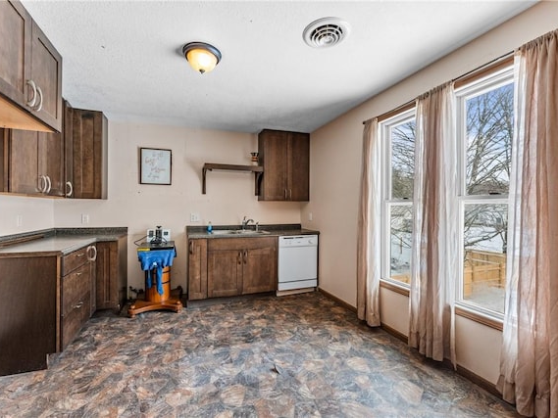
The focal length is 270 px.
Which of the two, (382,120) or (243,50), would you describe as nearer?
(243,50)

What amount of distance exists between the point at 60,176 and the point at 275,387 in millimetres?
2954

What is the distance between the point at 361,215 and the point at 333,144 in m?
1.18

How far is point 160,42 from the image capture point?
1.90 m

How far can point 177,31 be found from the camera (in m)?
1.79

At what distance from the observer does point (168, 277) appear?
132 inches

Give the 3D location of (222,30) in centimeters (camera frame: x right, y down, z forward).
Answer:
(-38, -119, 179)

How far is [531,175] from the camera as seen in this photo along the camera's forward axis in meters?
1.60

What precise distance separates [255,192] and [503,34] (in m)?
3.18

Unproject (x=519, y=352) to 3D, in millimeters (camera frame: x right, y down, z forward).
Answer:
(1391, 838, 1626)

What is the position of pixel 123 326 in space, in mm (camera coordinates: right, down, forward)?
(-1634, 1229, 2750)

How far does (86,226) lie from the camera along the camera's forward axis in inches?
135

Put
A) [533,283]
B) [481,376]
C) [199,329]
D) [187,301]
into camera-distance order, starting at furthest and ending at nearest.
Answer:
[187,301]
[199,329]
[481,376]
[533,283]

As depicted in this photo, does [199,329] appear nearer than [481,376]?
No

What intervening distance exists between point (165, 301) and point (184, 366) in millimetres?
1316

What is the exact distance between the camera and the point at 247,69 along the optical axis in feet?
7.50

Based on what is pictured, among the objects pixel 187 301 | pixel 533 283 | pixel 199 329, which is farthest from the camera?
pixel 187 301

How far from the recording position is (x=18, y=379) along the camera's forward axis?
1.88m

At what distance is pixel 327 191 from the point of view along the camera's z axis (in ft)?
12.5

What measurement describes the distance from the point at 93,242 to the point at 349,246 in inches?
113

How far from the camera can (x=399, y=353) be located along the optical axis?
2.35m

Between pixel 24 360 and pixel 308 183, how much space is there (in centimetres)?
366

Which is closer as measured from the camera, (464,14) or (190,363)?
(464,14)
